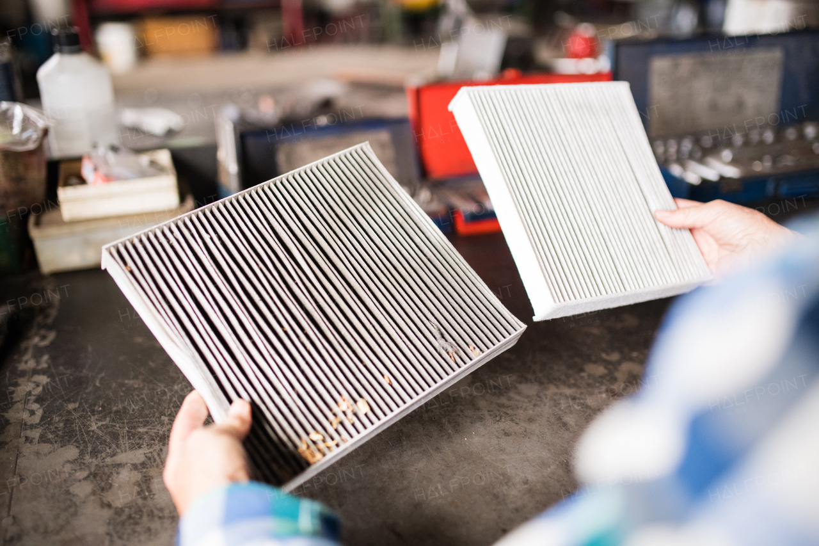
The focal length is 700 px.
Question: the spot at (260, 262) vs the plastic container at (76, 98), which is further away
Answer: The plastic container at (76, 98), I'd say.

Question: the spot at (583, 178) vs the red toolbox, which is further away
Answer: The red toolbox, I'd say.

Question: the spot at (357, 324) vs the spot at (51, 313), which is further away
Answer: The spot at (51, 313), I'd say.

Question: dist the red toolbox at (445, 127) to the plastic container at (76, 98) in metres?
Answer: My estimate is 0.608 m.

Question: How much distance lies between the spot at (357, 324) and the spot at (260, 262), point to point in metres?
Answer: Roughly 0.119 m in a straight line.

